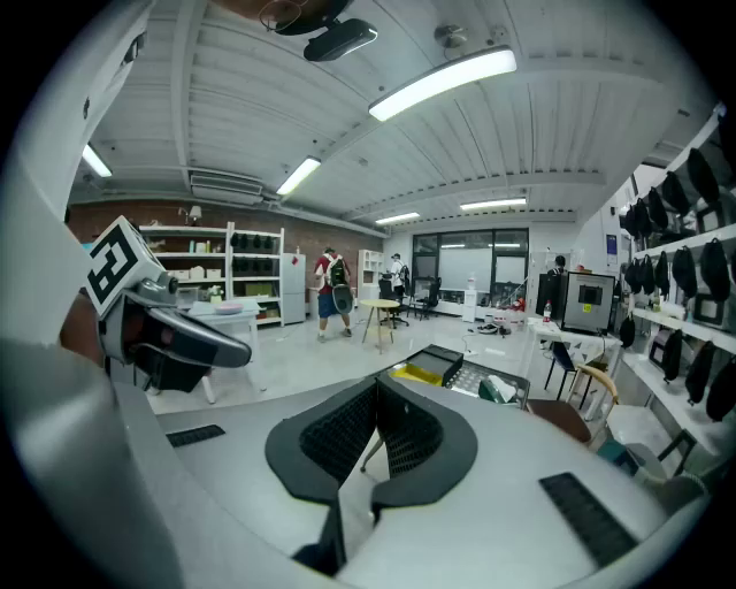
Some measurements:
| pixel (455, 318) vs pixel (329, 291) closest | Pixel (329, 291). |
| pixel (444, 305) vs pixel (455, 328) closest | Pixel (455, 328). |
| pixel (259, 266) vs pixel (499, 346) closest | Pixel (499, 346). |
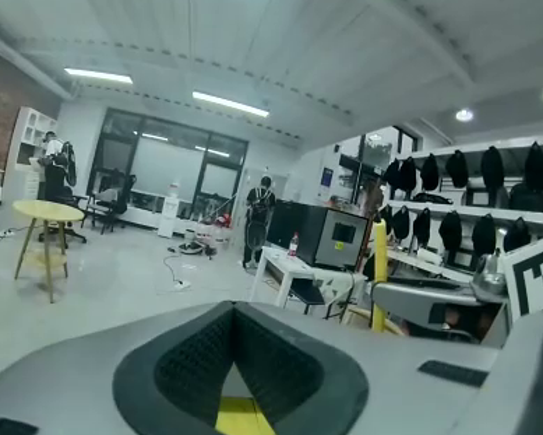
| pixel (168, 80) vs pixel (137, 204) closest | Pixel (168, 80). |
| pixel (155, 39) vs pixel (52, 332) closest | Pixel (52, 332). |
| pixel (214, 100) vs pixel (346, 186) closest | Pixel (214, 100). |
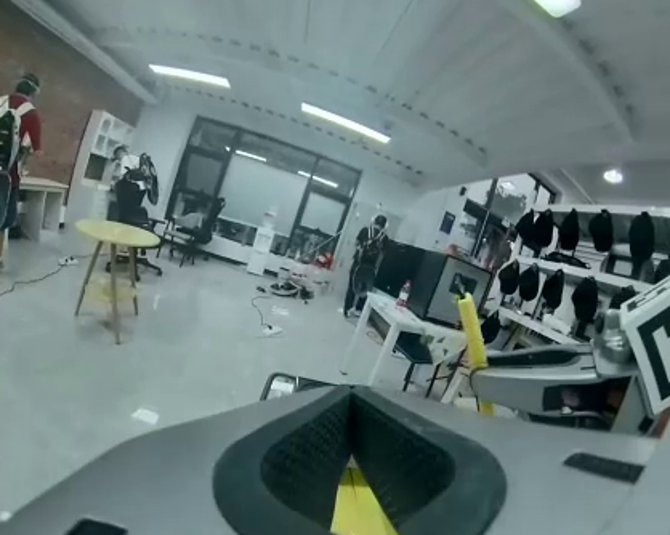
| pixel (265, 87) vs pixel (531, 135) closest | Pixel (531, 135). |
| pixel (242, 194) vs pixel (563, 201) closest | Pixel (242, 194). |
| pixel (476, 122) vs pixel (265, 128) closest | Pixel (476, 122). |
